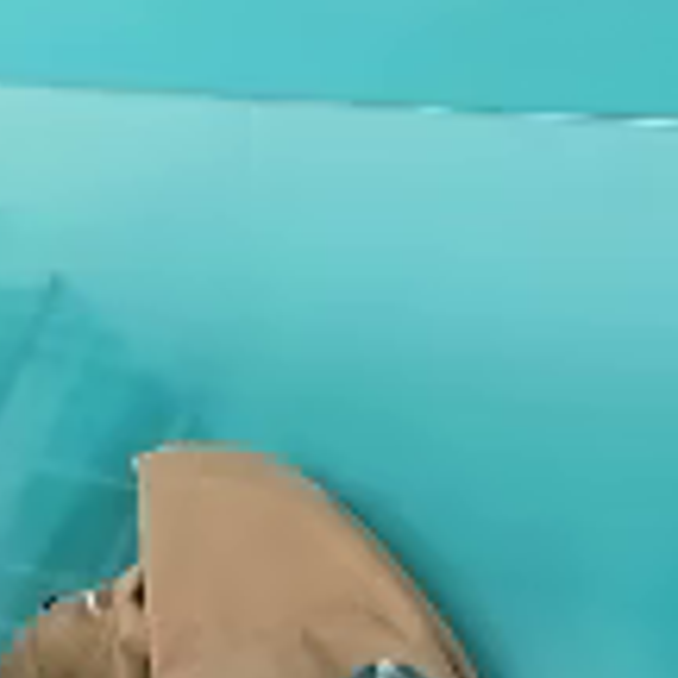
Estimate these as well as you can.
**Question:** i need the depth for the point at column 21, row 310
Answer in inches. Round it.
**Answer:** 33 inches

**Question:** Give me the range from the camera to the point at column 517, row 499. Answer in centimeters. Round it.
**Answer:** 64 centimeters

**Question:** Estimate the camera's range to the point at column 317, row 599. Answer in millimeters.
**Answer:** 615 millimeters

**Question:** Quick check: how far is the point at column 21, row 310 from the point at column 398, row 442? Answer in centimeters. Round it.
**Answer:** 27 centimeters

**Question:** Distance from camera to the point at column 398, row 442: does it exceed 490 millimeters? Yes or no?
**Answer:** yes

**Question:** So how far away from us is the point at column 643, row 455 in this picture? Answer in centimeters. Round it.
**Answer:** 63 centimeters

